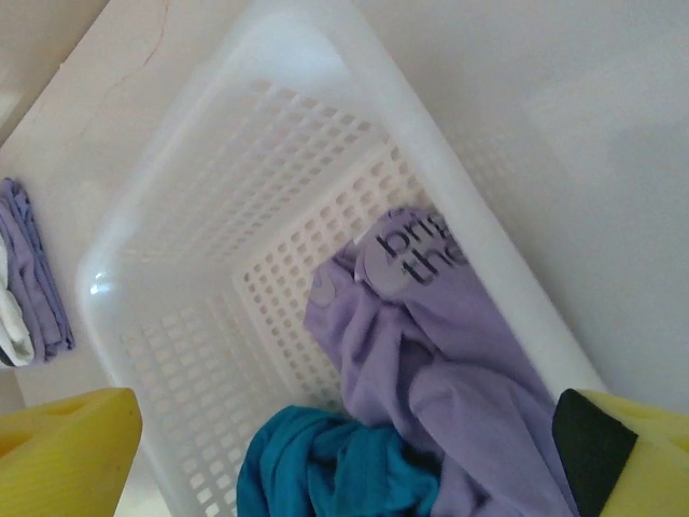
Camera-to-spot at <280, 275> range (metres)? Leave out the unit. 0.316
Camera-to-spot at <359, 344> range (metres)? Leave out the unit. 0.221
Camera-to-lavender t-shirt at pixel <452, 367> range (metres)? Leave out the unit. 0.183
